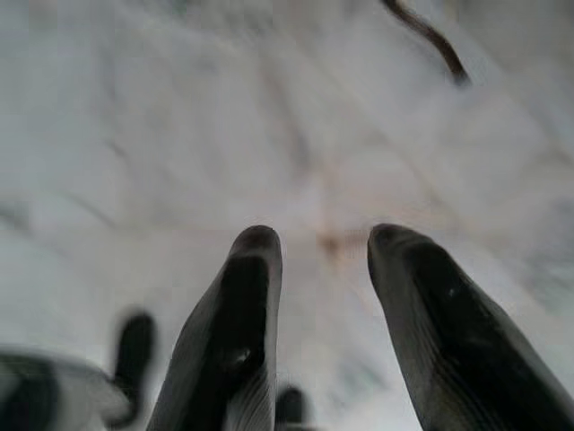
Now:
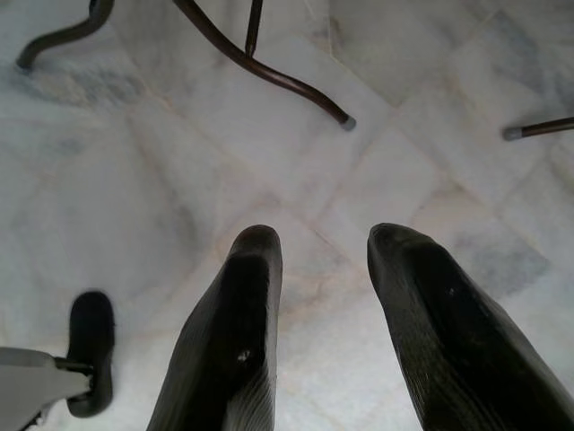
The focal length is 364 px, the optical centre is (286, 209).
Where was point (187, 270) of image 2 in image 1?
[293, 184]
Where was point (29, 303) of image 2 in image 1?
[157, 187]
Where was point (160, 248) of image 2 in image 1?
[272, 161]
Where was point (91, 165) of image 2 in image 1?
[224, 84]
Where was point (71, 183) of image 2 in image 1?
[205, 96]
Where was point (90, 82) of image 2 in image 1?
[233, 16]
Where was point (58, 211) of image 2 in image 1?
[191, 117]
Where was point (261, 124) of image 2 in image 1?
[376, 70]
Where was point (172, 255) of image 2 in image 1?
[281, 169]
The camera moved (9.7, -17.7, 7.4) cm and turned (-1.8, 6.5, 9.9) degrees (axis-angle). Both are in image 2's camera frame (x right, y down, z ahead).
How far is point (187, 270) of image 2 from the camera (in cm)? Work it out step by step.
In image 1: (293, 184)
Lens distortion: small
With the camera's turn undone = (293, 184) rotated by (1.8, -6.5, -9.9) degrees = (246, 175)
Shift in y = 175 - 270 = -95 px
Pixels from centre = 175 - 209 = -34 px
Depth = (focal length · move down - pixels from centre · move ahead) / shift = (364 · (-17.7) - (-34) · 7.4) / (-95) = (-6442.8 - (-251.6)) / (-95) = -6191.2 / (-95) = 65.2 cm
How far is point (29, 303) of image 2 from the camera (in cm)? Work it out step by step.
In image 1: (157, 187)
Lens distortion: small
With the camera's turn undone = (157, 187) rotated by (1.8, -6.5, -9.9) degrees = (105, 202)
Shift in y = 202 - 303 = -101 px
Pixels from centre = 202 - 209 = -7 px
Depth = (focal length · move down - pixels from centre · move ahead) / shift = (364 · (-17.7) - (-7) · 7.4) / (-101) = (-6442.8 - (-51.8)) / (-101) = -6391 / (-101) = 63.3 cm
